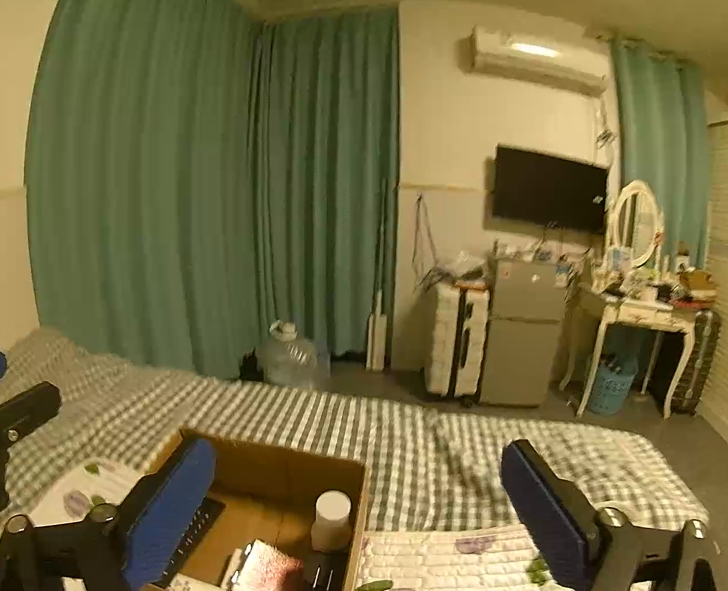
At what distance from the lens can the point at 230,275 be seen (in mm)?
2010

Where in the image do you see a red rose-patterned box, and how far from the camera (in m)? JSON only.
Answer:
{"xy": [266, 572], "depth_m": 0.267}

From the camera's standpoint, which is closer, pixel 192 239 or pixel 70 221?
pixel 70 221

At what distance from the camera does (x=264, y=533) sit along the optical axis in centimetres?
33.2

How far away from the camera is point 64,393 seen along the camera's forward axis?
50.8 cm

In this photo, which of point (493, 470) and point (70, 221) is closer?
point (493, 470)

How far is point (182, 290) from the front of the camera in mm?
1546

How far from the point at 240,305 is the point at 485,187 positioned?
5.385 ft

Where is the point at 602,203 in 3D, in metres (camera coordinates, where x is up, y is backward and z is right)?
(0.598, -1.760, 1.429)

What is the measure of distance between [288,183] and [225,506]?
6.940 ft

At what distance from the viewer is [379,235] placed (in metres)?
2.197

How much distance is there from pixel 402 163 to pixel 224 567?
211.7 centimetres

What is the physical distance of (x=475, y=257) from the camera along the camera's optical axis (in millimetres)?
1766

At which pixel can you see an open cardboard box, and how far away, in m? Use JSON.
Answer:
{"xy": [289, 466], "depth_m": 0.346}

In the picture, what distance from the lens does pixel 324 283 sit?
2321 mm

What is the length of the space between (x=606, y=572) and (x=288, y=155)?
7.837ft

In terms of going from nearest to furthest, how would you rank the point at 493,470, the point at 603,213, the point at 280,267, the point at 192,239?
the point at 493,470 → the point at 192,239 → the point at 603,213 → the point at 280,267

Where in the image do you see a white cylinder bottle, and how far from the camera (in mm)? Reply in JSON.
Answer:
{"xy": [330, 517], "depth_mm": 274}

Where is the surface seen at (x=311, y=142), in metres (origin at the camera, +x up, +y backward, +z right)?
(0.984, -2.126, -0.325)

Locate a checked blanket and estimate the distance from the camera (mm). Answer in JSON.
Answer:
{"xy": [417, 445], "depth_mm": 482}

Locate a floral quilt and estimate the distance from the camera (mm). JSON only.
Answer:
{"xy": [446, 584], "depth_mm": 274}

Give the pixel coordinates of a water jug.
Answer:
[293,359]

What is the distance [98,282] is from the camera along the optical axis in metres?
1.064
